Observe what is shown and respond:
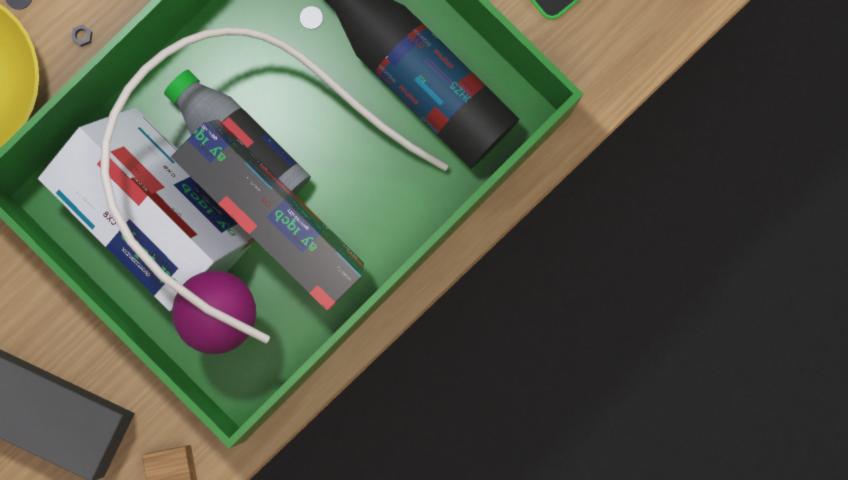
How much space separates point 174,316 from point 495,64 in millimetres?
366

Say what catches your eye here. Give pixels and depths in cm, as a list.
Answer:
- box (269,212): 133.4 cm
- coin (311,17): 148.6 cm

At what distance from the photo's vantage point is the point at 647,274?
210.4 cm

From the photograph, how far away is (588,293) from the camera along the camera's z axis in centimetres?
210.2

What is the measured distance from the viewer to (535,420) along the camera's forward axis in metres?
2.090

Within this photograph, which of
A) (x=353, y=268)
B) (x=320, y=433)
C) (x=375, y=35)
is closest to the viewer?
(x=353, y=268)

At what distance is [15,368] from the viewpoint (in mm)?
1407

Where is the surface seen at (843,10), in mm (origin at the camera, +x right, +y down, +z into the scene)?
(525, -287, 2129)

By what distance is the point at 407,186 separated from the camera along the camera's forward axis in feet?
4.848

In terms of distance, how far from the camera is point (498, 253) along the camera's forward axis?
2105 mm

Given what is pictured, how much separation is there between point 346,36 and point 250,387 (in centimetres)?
31.7

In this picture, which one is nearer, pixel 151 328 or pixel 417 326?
pixel 151 328

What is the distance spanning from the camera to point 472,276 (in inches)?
82.80

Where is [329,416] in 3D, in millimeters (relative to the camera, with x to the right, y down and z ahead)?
(-116, 217, 2090)

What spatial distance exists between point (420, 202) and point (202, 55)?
0.230 m

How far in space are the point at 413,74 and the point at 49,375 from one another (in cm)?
40.0

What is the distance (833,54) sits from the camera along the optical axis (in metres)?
2.125

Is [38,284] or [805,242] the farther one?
[805,242]
